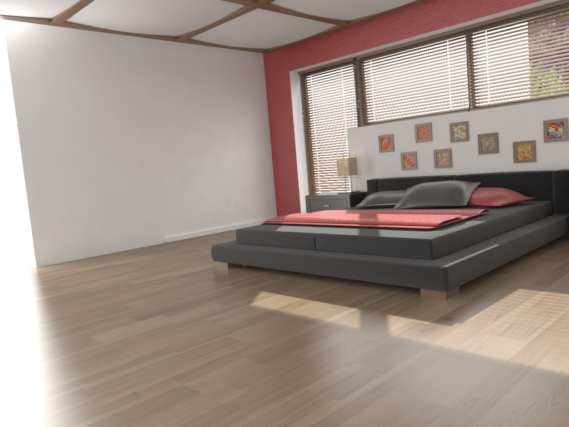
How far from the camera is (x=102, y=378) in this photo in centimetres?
205

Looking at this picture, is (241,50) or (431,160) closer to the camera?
(431,160)

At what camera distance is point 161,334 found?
2.54 m

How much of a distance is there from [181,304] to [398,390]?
173 centimetres

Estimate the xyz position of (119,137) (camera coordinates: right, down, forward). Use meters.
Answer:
(-1.88, -0.87, 5.62)

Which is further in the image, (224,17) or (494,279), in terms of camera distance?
(224,17)

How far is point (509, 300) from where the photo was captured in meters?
2.62

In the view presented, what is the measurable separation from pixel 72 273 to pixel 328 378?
11.0ft

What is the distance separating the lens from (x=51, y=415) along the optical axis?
69.1 inches

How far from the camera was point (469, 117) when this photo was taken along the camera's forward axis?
4978mm

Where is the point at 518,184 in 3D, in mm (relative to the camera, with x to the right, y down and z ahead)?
(2154, -264, 4543)

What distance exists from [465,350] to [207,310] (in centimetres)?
150

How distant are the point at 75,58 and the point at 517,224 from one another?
463cm

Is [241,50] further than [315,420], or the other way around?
[241,50]

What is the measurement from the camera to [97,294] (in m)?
3.57

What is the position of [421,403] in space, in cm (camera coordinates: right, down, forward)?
(45, 62, 162)

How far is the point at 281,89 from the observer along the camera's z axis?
6.95 m

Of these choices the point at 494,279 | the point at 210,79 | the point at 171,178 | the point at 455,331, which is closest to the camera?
the point at 455,331

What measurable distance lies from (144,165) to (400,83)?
320cm

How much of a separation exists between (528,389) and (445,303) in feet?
3.37

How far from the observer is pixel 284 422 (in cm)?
157

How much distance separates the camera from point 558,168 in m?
4.45

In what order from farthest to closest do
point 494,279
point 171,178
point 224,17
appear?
point 171,178, point 224,17, point 494,279
